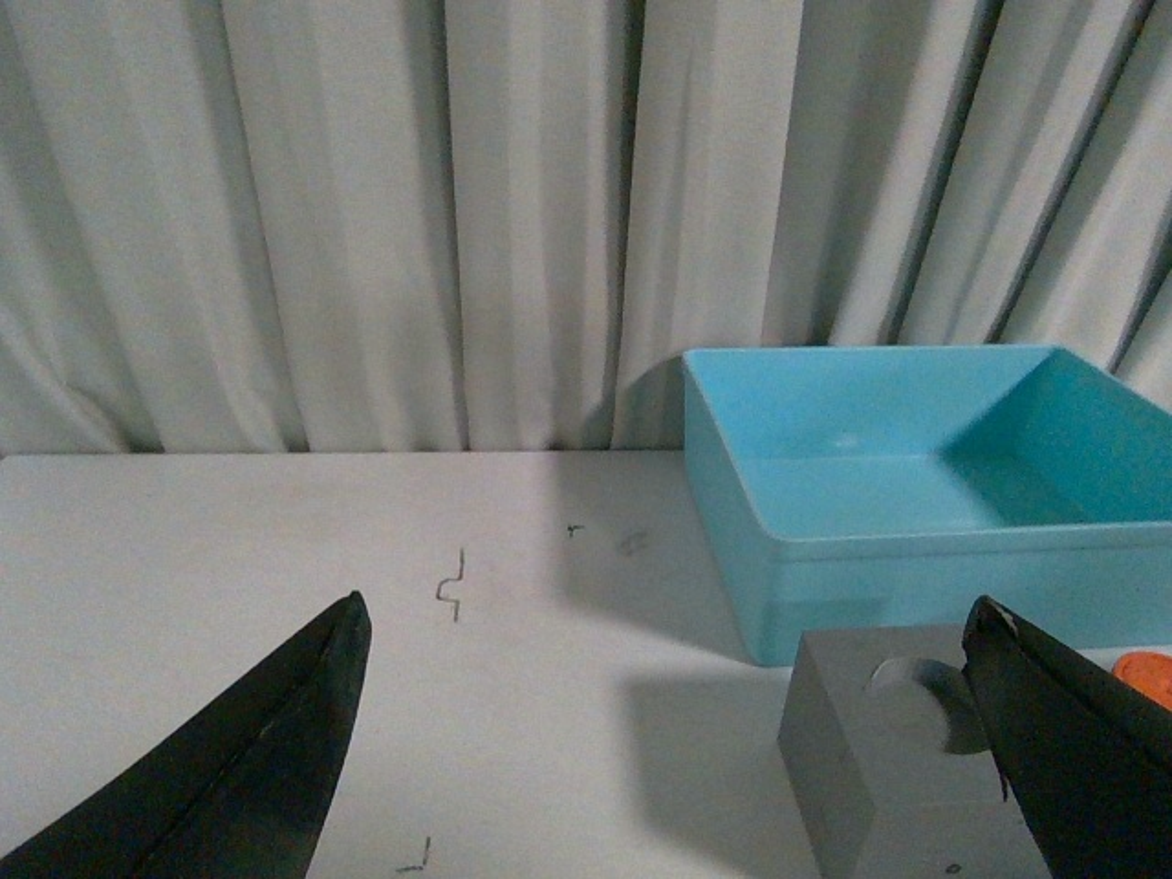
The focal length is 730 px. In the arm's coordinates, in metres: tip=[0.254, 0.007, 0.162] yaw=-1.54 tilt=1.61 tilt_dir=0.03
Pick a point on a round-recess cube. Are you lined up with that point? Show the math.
Round-recess cube: pixel (898, 762)
Where the gripper would land, going straight down: below the image
Gap right in the image ≈ 0.118 m
Gap up in the image ≈ 0.111 m
Image right, in the arm's axes = (cos(yaw), sin(yaw)) = (cos(-1.54), sin(-1.54)) = (0.031, -1.000)
Image up, in the arm's axes = (-sin(yaw), cos(yaw)) = (1.000, 0.031)
Move = gap right × image right + gap up × image up = 0.118 × (0.031, -1.000) + 0.111 × (1.000, 0.031) = (0.115, -0.115) m
Goal = tip + move = (0.254, 0.007) + (0.115, -0.115) = (0.369, -0.108) m
Length of the move = √(0.115² + (-0.115)²) = 0.163 m
Lined up (within 0.02 m)? 0.163 ≥ 0.02, so no
